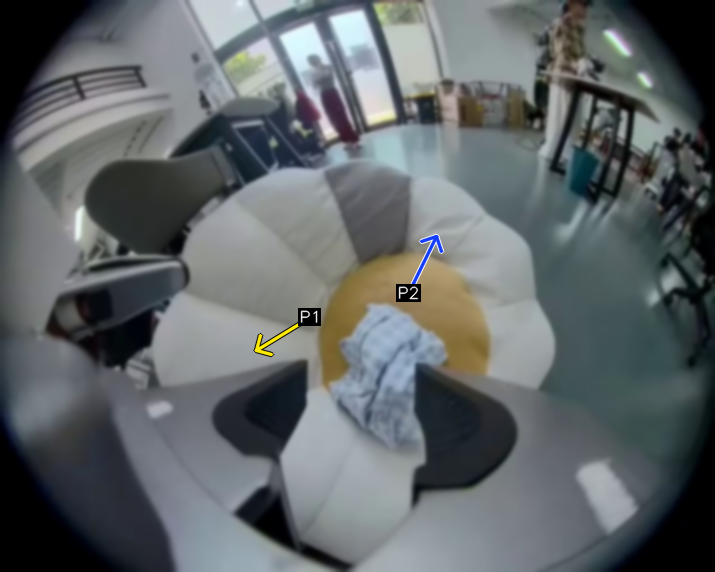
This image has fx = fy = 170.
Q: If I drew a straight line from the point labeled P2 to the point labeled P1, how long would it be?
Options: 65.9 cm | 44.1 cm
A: 44.1 cm
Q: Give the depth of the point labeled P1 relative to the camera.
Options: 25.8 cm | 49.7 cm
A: 25.8 cm
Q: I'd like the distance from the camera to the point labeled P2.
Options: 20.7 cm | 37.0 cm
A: 37.0 cm
